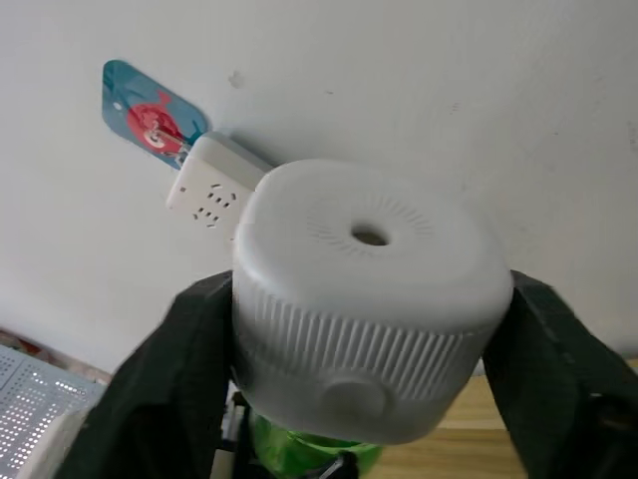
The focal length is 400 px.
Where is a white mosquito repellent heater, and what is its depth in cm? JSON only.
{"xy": [373, 286], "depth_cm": 7.0}
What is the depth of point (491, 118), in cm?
21.9
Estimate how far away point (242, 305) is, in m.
0.075
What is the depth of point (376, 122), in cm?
24.6
